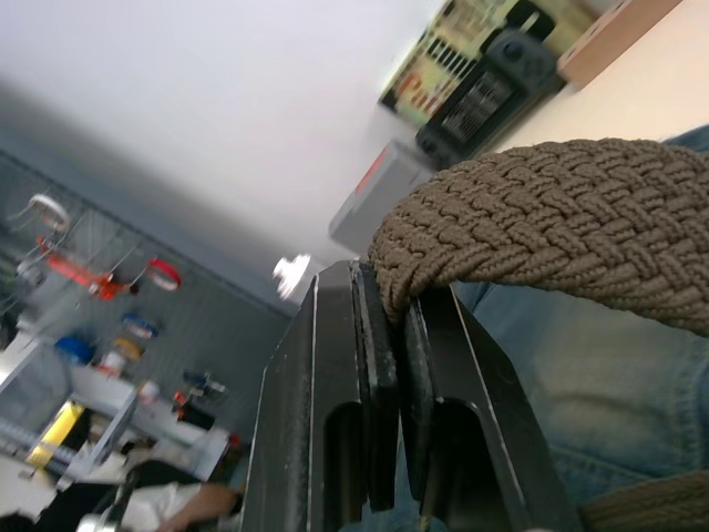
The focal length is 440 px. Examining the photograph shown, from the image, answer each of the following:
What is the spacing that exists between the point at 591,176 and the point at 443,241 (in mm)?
26

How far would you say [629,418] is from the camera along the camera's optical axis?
0.216m

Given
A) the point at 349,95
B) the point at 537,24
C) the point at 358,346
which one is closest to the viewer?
the point at 358,346

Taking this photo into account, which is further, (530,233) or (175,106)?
(175,106)

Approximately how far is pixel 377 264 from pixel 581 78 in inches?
21.68

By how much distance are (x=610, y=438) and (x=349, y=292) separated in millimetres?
222

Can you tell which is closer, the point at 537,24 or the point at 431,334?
the point at 431,334

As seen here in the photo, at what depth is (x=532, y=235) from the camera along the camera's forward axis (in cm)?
6.6

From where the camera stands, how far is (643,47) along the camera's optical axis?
1.477 feet

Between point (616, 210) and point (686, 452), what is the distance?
18.4cm

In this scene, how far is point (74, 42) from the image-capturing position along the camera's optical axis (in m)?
0.843

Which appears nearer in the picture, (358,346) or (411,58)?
(358,346)

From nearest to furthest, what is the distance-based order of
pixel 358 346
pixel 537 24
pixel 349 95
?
pixel 358 346
pixel 537 24
pixel 349 95

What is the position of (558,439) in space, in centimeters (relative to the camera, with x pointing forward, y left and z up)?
(25.2, -12.4, -10.8)

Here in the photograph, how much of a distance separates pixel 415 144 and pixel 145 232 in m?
0.698

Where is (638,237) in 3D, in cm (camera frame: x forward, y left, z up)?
(6.4, -4.3, 0.3)

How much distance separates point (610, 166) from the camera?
70mm

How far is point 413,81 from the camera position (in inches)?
26.06

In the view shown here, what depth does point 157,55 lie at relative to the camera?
0.805 meters

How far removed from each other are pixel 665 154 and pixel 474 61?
60.4 cm

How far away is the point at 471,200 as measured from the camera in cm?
7.3

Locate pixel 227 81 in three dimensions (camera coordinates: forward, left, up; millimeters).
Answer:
(795, 227, 323)

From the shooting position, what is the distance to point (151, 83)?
846mm
